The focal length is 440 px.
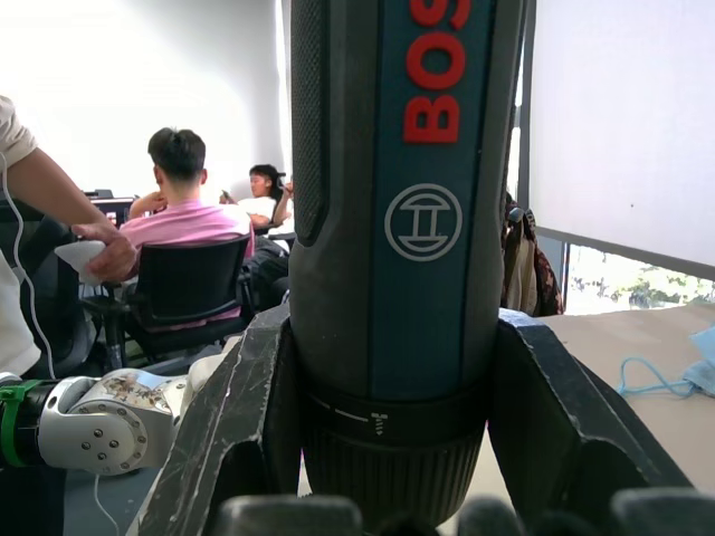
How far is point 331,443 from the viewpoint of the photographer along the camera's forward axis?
7.8 cm

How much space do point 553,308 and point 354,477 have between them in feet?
3.590

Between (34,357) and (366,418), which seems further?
(34,357)

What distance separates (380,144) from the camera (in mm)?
60

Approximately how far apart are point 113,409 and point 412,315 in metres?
0.284

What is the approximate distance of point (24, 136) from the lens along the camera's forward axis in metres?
0.707

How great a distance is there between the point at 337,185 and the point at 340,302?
0.018 metres

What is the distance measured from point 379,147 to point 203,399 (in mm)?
44

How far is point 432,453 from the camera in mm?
76

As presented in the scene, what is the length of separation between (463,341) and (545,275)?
107.3 cm

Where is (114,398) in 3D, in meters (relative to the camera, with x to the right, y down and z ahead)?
(-0.159, 0.086, 0.285)

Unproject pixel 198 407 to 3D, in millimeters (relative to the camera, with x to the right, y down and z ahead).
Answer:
(-23, 20, 63)

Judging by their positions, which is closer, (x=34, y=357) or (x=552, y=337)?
(x=552, y=337)

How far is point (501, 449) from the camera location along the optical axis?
0.260 feet

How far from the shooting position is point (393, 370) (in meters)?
0.069

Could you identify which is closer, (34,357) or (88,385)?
(88,385)

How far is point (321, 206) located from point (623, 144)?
1.195m

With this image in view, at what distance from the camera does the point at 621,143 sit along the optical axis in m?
1.037

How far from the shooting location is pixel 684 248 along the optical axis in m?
0.897

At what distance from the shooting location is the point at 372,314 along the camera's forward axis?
6.7 centimetres

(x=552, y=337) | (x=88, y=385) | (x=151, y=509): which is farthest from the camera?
(x=88, y=385)

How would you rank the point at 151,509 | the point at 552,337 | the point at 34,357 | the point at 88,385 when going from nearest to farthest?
1. the point at 151,509
2. the point at 552,337
3. the point at 88,385
4. the point at 34,357

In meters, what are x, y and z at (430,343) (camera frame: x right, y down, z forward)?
(0.012, 0.012, 0.069)
